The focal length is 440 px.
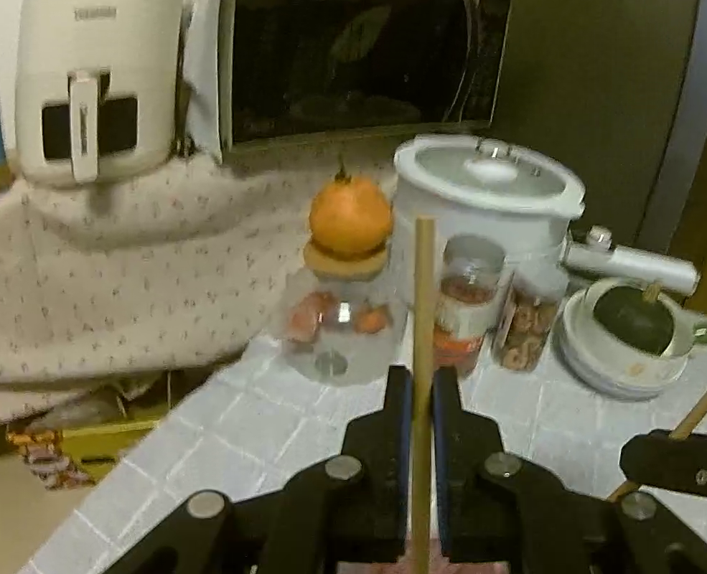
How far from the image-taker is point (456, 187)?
43.9cm

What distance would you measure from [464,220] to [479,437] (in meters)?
0.375

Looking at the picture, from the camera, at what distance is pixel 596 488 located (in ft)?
1.103

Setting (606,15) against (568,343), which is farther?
(606,15)

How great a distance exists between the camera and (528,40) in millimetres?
750

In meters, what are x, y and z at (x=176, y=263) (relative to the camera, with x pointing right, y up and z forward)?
(-0.250, 0.030, 0.583)

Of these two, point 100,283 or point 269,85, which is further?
point 100,283

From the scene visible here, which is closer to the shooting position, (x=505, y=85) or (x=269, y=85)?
(x=269, y=85)

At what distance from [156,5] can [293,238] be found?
0.392 meters

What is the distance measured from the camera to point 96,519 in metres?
0.292

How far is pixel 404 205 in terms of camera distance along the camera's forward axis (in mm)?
500

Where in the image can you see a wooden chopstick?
(423, 321)

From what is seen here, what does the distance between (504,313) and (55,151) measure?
0.571 metres

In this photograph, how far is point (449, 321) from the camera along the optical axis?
1.382 ft

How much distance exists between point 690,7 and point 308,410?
2.666 ft

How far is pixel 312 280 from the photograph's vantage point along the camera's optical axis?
426 mm

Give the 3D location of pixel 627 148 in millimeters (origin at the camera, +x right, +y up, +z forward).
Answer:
(480, 248, 645)

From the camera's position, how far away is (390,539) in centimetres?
6.6
